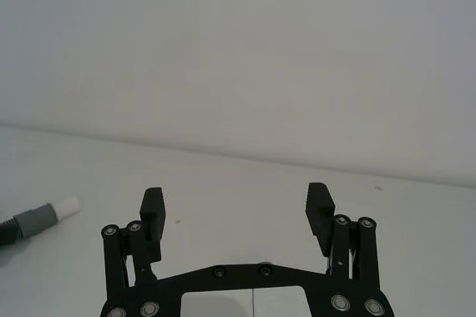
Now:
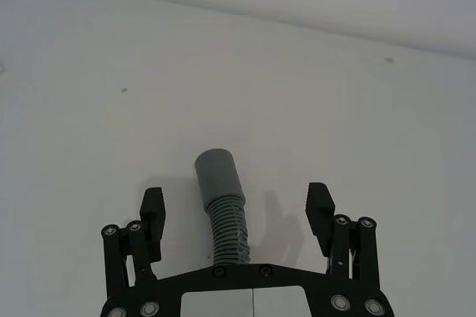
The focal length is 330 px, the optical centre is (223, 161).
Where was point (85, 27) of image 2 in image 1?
[140, 173]
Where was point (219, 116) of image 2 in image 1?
[255, 238]
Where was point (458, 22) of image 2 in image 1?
[423, 158]
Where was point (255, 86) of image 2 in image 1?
[279, 213]
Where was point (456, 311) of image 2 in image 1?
out of view
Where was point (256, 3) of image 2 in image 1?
[269, 150]
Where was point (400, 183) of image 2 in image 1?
[410, 285]
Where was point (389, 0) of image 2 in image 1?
[369, 144]
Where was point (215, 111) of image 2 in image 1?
[251, 234]
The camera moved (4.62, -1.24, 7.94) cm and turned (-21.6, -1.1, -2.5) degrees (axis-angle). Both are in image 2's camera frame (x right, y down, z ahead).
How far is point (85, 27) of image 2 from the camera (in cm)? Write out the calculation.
Match in image 1: (140, 173)
Lens distortion: small
Without the rotation = (140, 173) rotated by (21.6, 1.1, 2.5) degrees = (144, 40)
Shift in x = 144 - 85 = 59 px
Pixels from centre = 144 - 223 = -79 px
Depth = (focal length * move right - pixels from centre * move ahead) / shift = (330 * 4.62 - (-79) * 7.94) / 59 = (1524.6 - (-627.26)) / 59 = 2151.86 / 59 = 36.5 cm
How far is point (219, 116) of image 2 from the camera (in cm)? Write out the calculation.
Match in image 1: (255, 238)
Lens distortion: small
Without the rotation = (255, 238) rotated by (21.6, 1.1, 2.5) degrees = (260, 113)
Shift in x = 260 - 219 = 41 px
Pixels from centre = 260 - 223 = 37 px
Depth = (focal length * move right - pixels from centre * move ahead) / shift = (330 * 4.62 - 37 * 7.94) / 41 = (1524.6 - 293.78) / 41 = 1230.82 / 41 = 30.0 cm
